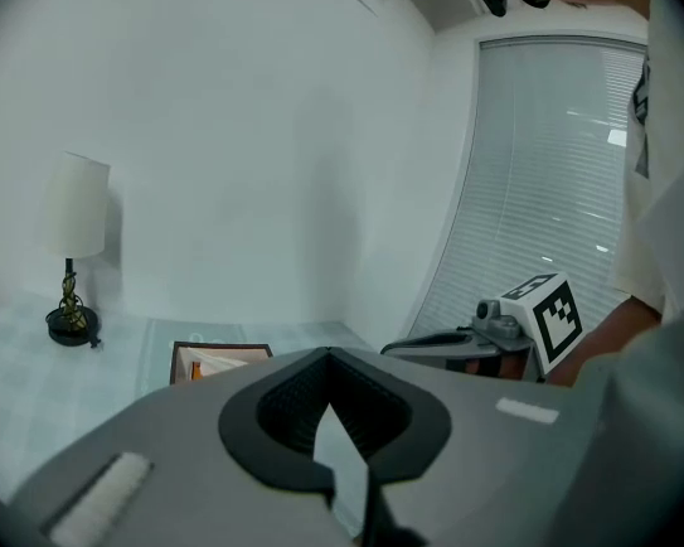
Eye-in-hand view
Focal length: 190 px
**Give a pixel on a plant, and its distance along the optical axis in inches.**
I don't see any plant in this image.

